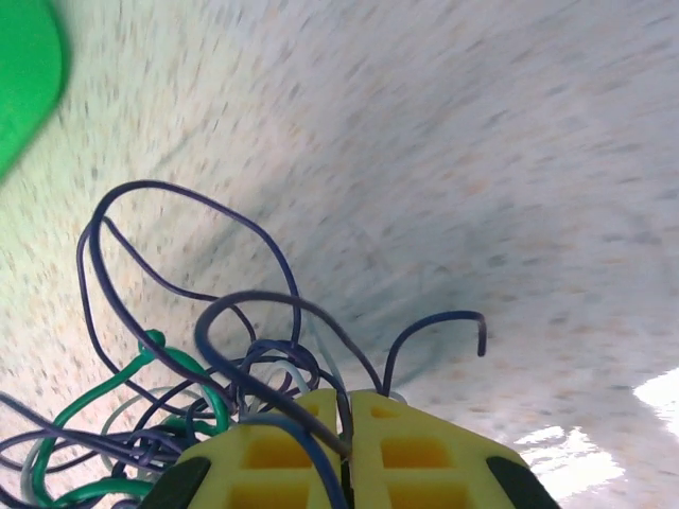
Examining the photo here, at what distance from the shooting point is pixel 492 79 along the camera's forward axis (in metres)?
0.121

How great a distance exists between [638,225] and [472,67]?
0.064 meters

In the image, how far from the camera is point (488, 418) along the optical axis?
12.6cm

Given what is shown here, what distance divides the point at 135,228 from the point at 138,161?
27 mm

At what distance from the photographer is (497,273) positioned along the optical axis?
4.84 inches

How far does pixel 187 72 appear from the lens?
0.158 meters

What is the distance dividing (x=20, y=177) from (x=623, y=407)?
0.838ft

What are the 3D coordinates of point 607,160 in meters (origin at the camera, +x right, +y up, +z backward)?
(0.072, 0.027, -0.112)

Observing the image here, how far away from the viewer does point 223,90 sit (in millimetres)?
153

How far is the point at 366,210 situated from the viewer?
0.447ft

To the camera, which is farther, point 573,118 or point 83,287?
point 83,287

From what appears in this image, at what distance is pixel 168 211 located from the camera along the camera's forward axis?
16.5 centimetres

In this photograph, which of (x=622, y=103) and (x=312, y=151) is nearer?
(x=622, y=103)

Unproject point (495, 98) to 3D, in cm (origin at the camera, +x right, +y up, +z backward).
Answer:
(4.5, 4.7, -12.1)

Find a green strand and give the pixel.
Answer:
[106, 387]

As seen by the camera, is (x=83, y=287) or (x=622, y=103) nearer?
(x=622, y=103)

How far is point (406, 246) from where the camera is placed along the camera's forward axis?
13.2 cm
